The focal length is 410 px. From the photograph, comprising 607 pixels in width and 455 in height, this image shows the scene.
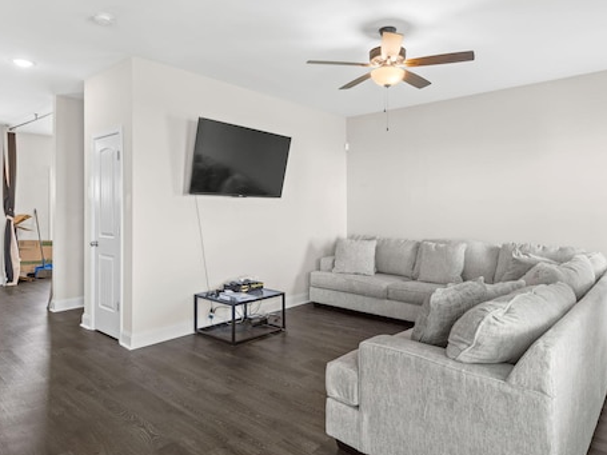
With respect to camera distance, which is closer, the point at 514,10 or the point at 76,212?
the point at 514,10

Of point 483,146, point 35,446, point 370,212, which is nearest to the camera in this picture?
point 35,446

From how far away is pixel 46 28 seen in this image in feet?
10.9

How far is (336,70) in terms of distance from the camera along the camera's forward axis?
13.7ft

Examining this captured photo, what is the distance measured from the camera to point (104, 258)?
4387 millimetres

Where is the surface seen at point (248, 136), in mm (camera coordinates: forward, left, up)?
(4654, 612, 1031)

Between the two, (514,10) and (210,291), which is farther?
(210,291)

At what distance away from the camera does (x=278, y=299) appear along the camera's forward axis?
5295mm

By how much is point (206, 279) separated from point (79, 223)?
2.15 meters

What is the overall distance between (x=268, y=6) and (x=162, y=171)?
6.45 ft

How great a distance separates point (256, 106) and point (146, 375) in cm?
320

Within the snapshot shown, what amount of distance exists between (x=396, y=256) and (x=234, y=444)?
3.52 meters

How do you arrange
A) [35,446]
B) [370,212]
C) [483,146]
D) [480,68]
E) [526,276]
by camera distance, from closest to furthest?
1. [35,446]
2. [526,276]
3. [480,68]
4. [483,146]
5. [370,212]

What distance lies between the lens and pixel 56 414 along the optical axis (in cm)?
265

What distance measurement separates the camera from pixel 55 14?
307 centimetres

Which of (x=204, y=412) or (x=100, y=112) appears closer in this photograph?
(x=204, y=412)

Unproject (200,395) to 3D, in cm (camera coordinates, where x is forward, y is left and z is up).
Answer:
(289, 71, -117)

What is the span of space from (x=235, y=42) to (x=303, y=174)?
7.77ft

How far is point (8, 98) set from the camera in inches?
215

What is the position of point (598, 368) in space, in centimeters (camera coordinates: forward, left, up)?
(220, -165, -79)

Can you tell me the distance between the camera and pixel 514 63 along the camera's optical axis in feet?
12.7

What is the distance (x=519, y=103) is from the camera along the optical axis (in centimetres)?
458

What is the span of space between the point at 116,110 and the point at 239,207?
1.60 metres
